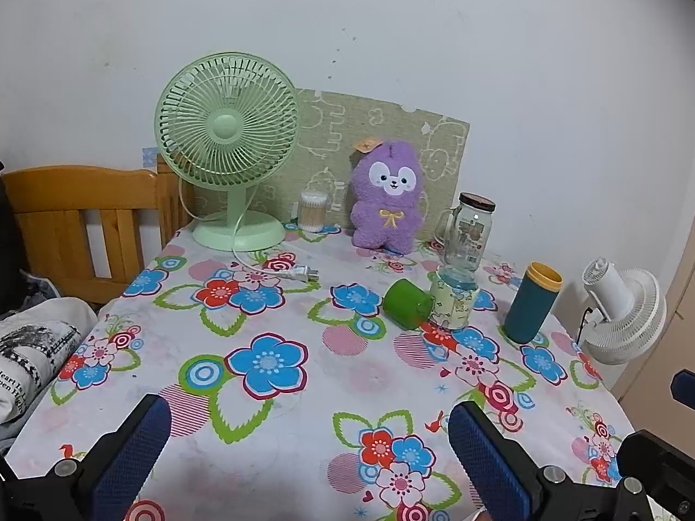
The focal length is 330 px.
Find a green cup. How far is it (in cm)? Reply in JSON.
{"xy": [408, 304], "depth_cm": 39.4}
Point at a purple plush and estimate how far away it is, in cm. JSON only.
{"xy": [387, 177], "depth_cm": 57.1}
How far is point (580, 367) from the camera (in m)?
0.369
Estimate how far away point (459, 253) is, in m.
0.576
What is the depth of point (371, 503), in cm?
21.6
